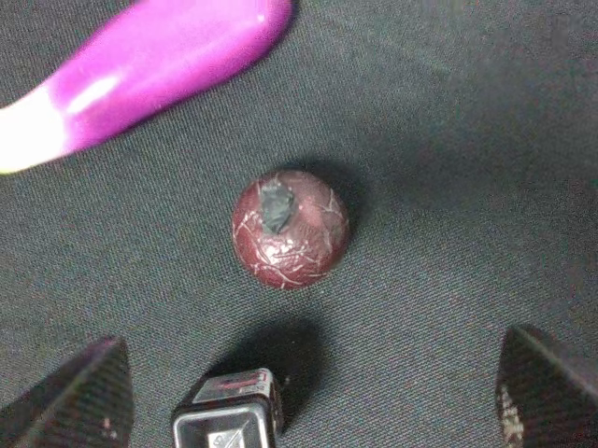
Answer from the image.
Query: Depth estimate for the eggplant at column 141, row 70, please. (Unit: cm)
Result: 27.3cm
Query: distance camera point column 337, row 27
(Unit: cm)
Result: 31.5cm
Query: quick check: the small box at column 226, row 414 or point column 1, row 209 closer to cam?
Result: the small box at column 226, row 414
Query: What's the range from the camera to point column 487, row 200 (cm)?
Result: 31.3cm
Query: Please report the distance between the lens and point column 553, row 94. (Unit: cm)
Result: 31.9cm
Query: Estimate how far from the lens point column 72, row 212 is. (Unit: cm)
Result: 30.2cm
